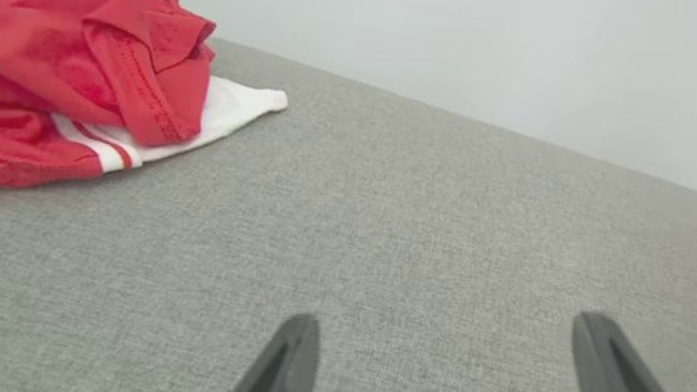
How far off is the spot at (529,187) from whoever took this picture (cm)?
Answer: 36.8 centimeters.
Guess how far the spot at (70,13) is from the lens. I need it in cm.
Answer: 32.2 centimeters.
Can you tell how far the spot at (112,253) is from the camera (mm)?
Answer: 256 millimeters.
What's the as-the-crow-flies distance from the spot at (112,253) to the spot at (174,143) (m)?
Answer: 0.081 meters.
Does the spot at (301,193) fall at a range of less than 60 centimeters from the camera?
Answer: Yes.
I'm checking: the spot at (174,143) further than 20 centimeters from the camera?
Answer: Yes.
